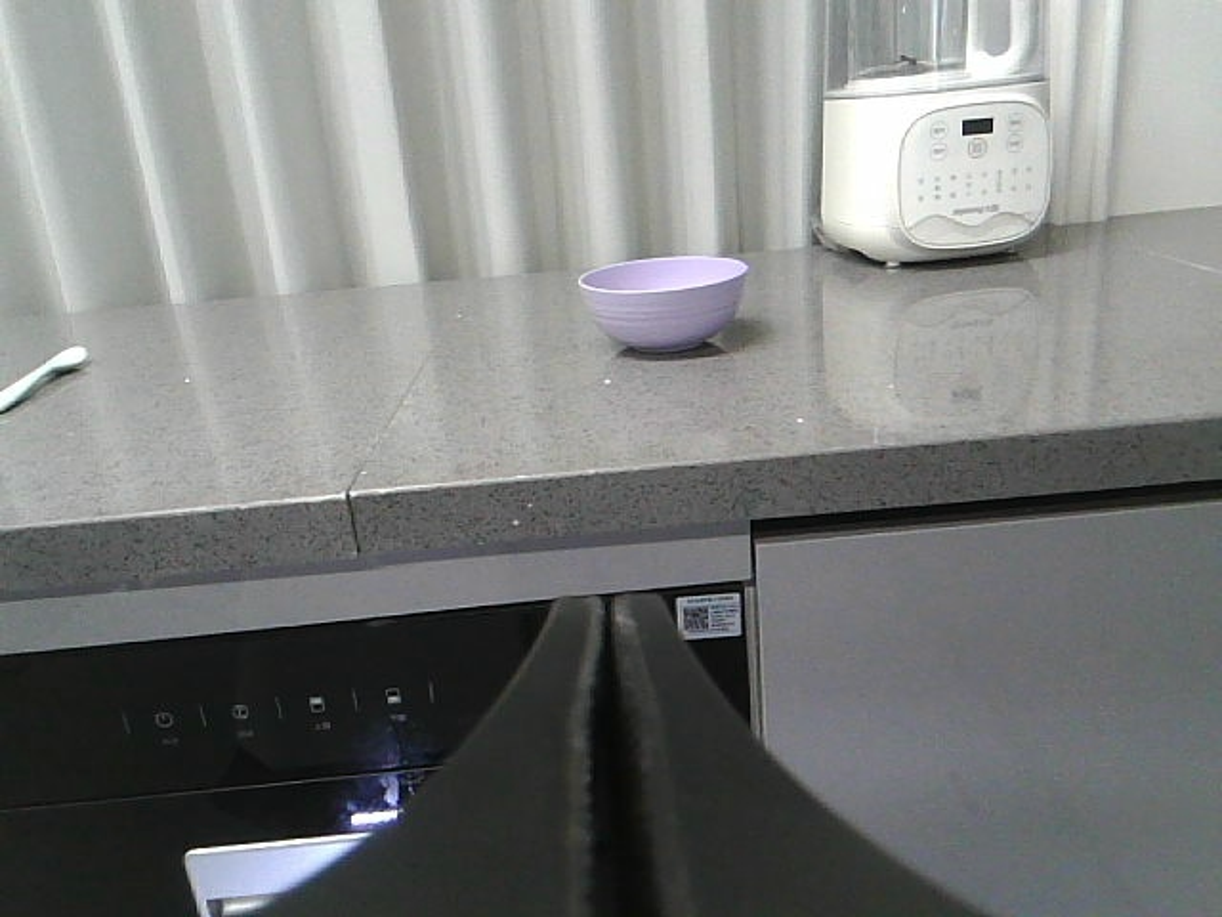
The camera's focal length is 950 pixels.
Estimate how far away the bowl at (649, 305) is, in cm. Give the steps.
Actual size ≈ 11.4 cm
Edges: (591, 311), (739, 298)
Apparent size = √((739 - 591)² + (311 - 298)²) = 149 px
Distance from the camera = focal length · actual size / apparent size = 950 · 11.4 / 149 = 72.7 cm
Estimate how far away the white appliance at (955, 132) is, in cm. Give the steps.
Actual size ≈ 21.7 cm
Edges: (823, 132), (1049, 132)
Apparent size = 1049 - 823 = 226 px
Distance from the camera = focal length · actual size / apparent size = 950 · 21.7 / 226 = 91.2 cm
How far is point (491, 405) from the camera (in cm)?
66.4
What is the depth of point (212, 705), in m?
0.599
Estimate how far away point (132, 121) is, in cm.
107.9
